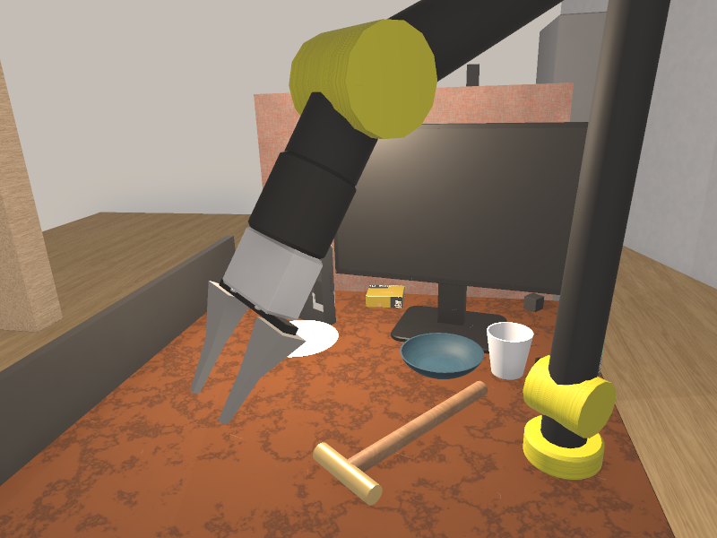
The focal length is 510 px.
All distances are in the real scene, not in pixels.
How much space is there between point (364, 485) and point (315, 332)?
0.475 m

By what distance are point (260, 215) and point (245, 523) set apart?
1.399ft

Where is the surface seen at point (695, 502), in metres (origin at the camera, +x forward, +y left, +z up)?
(1.679, -1.102, -0.765)

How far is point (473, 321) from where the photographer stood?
1089mm

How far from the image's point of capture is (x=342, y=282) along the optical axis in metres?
1.610

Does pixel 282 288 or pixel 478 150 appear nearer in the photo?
pixel 282 288

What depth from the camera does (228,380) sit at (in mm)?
915

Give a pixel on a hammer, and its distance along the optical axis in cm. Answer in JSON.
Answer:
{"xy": [391, 445], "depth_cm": 70.1}

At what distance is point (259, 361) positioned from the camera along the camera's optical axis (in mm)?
354

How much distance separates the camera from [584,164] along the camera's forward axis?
58.6cm

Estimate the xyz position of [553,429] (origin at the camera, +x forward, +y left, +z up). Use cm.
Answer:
(66.6, -25.3, -20.9)

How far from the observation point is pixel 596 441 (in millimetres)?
673

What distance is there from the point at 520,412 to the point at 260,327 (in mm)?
572

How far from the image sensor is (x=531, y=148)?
90.6cm

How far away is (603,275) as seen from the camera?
594mm

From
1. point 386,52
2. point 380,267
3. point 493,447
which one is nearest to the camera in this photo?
point 386,52

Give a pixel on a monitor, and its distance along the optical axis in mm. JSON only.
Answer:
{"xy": [465, 216], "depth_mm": 986}

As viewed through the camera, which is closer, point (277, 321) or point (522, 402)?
point (277, 321)

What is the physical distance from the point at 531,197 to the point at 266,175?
86.7cm

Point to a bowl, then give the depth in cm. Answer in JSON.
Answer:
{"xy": [442, 355], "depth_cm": 96.7}

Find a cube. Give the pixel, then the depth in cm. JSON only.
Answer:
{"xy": [533, 302], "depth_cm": 114.2}
